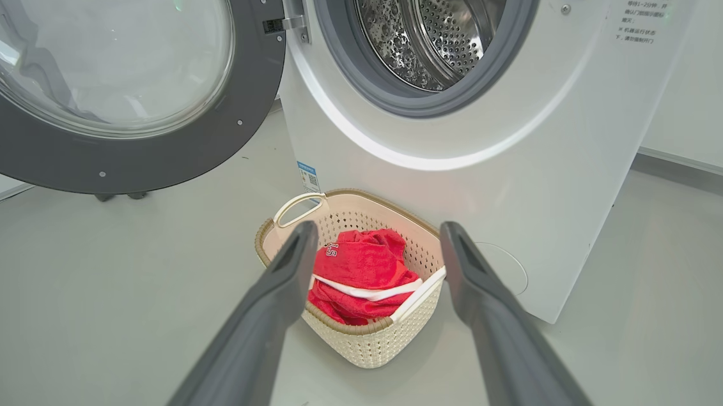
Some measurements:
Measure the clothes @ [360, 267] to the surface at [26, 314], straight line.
0.716 m.

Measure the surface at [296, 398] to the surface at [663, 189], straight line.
0.995 m.

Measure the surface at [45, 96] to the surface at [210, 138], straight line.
0.197 m.

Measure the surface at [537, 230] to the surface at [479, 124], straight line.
0.164 m.

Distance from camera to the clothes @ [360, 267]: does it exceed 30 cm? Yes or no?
Yes.

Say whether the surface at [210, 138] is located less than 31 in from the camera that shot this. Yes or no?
Yes.

